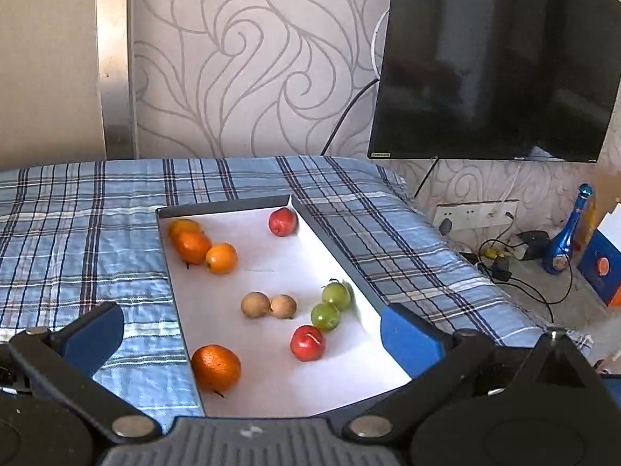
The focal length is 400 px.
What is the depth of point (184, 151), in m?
0.783
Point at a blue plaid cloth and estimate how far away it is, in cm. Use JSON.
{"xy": [28, 247], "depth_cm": 44.5}
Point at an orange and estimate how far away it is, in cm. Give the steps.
Pixel: (216, 367)
Opposite edges: (194, 375), (240, 361)
Size in the image = √((240 - 194)² + (375 - 361)²) = 48 px
Physical size ≈ 3.5 cm
Distance = focal length × physical size / size in the image = 400 × 3.5 / 48 = 29.2 cm
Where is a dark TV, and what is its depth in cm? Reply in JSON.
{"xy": [503, 58], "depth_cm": 70.8}
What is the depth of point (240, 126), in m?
0.780
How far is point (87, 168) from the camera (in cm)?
58.6
